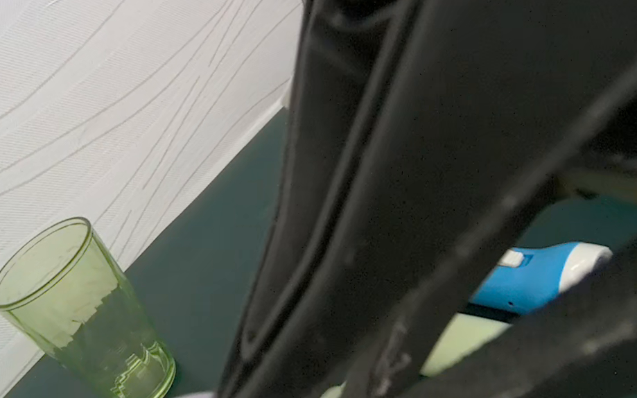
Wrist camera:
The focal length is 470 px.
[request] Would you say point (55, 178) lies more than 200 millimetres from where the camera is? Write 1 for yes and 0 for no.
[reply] 1
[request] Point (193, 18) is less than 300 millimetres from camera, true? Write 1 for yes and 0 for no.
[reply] 0
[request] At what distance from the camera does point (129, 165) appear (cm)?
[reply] 53.1 centimetres
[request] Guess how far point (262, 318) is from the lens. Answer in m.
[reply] 0.065 metres
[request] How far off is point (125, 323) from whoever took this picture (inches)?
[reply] 12.0 inches
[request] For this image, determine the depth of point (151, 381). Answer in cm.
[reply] 33.1 centimetres
